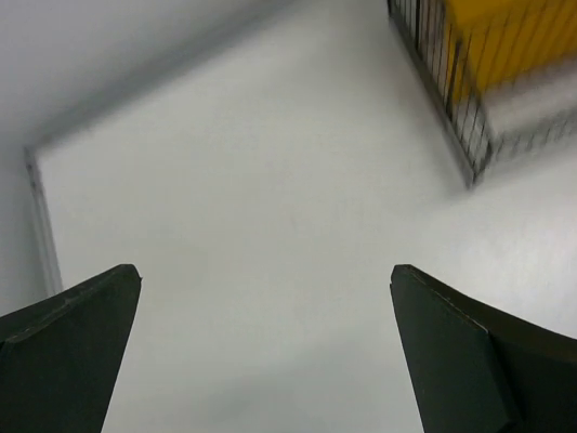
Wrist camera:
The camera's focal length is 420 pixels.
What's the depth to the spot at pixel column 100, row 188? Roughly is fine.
Roughly 21in.

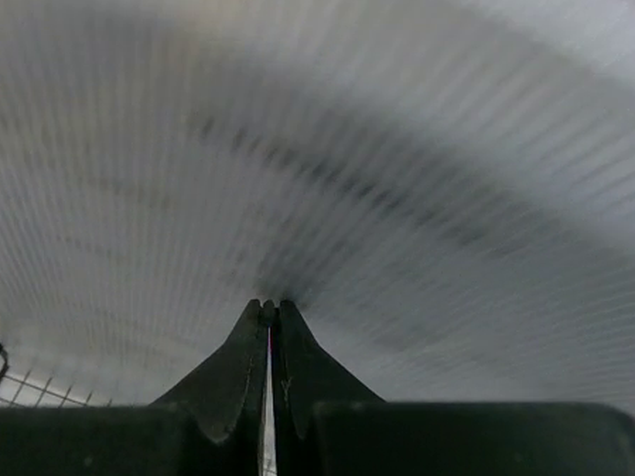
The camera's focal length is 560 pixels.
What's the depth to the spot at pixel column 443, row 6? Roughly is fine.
Roughly 3in.

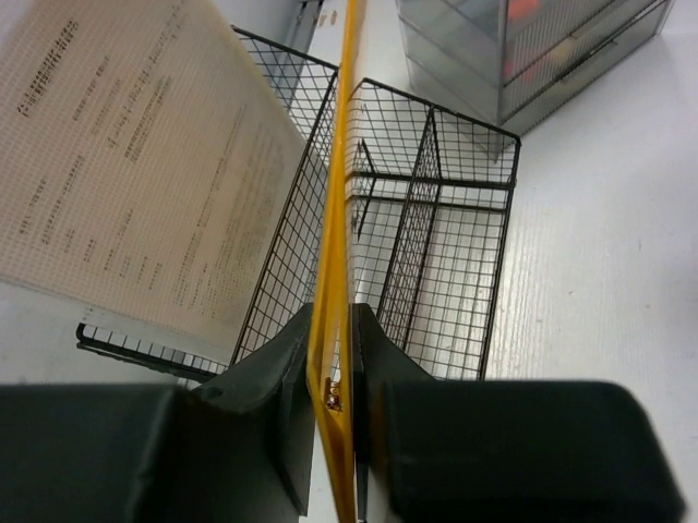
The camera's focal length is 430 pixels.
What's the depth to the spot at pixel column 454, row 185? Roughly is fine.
Roughly 19in.

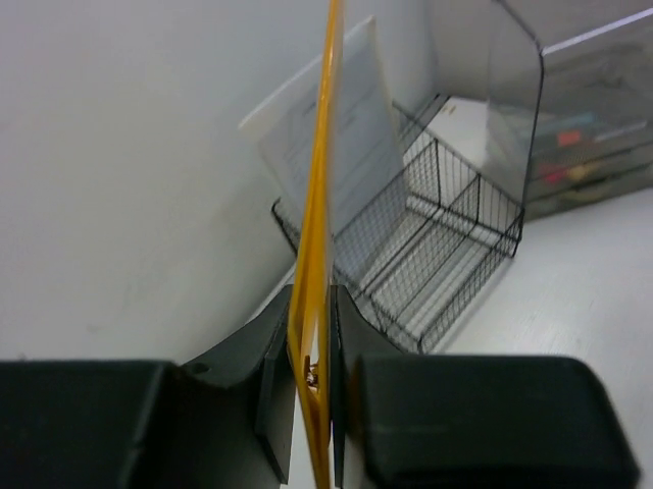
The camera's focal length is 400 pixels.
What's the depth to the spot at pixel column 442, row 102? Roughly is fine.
Roughly 37in.

